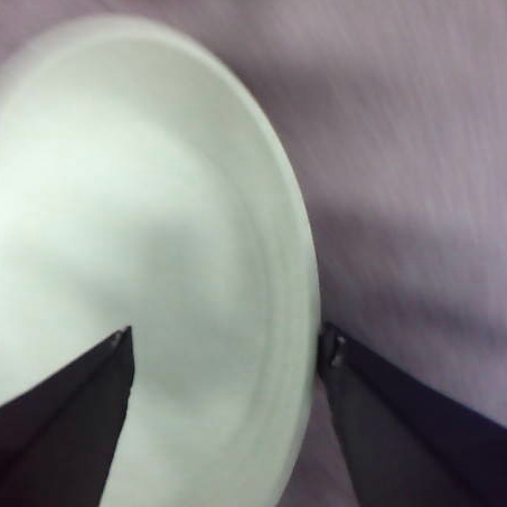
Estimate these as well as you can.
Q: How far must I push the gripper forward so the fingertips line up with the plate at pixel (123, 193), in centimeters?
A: 8.5 cm
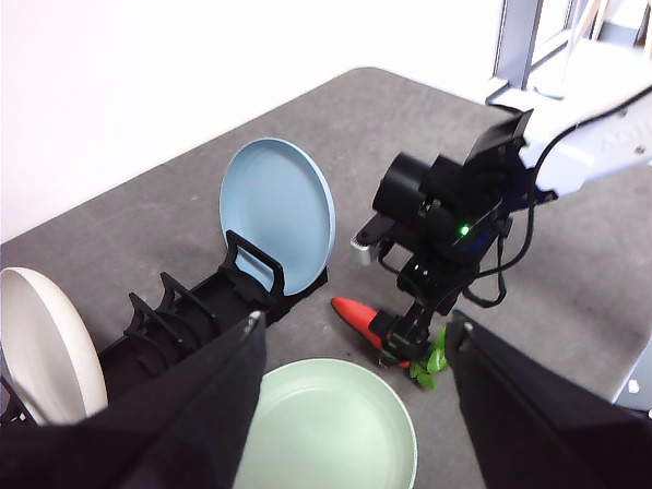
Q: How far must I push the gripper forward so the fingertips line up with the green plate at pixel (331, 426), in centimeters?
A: 30.3 cm
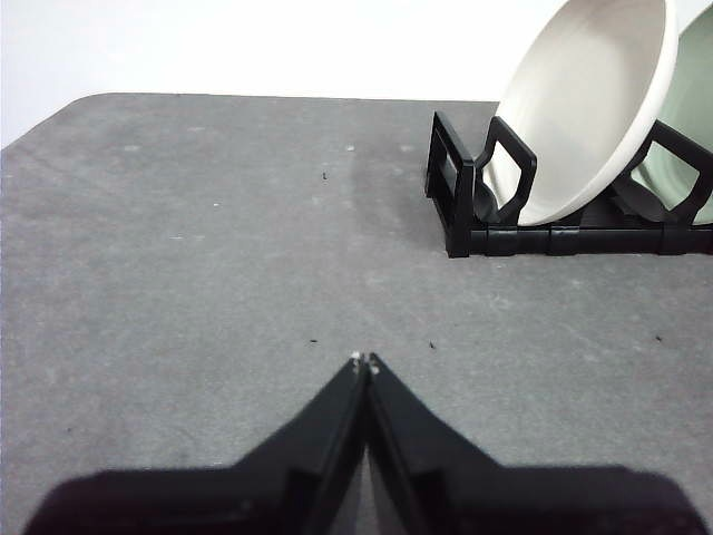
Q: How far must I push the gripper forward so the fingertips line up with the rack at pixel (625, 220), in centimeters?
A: 31.2 cm
